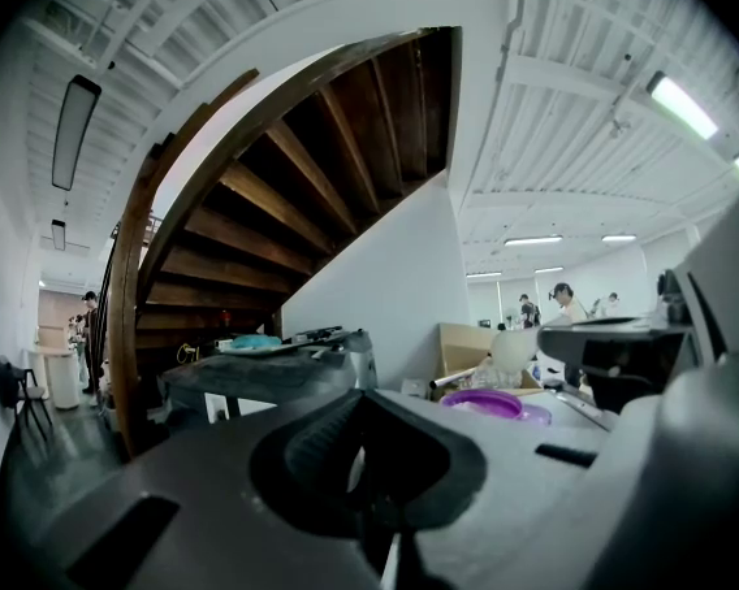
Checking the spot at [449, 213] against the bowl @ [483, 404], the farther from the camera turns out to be the spot at [449, 213].
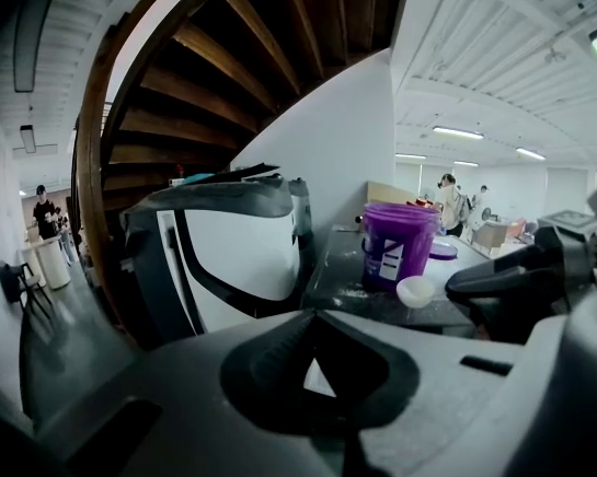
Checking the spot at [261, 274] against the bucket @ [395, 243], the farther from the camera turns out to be the spot at [261, 274].
